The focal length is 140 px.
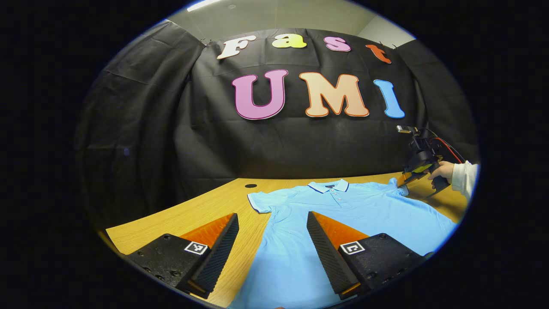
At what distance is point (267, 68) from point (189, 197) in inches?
38.21

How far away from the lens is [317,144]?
632 mm

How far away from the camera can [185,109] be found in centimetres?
67.6

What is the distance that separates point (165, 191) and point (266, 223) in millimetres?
727

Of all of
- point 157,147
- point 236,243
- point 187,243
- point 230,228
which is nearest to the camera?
point 187,243

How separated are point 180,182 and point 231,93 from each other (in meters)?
0.664

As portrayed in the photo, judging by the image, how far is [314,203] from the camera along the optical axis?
0.350 metres

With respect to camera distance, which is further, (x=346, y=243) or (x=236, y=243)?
(x=236, y=243)

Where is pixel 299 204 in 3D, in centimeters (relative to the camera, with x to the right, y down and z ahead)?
(7.2, 14.8, 35.6)

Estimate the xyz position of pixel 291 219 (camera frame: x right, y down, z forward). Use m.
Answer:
(0.039, 0.157, 0.277)

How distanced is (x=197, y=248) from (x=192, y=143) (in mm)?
774

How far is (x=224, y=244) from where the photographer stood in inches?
3.35

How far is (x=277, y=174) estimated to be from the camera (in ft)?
2.277

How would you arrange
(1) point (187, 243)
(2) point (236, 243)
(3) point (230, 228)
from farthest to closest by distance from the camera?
(2) point (236, 243), (3) point (230, 228), (1) point (187, 243)

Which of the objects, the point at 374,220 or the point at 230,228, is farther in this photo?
the point at 374,220

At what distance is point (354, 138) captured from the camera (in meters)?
0.588

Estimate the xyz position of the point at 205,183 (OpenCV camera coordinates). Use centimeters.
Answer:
(-39.1, 16.6, 70.6)

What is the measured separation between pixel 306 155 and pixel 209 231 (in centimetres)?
60.4

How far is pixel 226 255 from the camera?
0.273ft

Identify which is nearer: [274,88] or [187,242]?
[187,242]

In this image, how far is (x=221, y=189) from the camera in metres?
0.525

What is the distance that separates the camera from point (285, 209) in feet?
1.092

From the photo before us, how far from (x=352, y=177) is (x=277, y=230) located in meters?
0.533
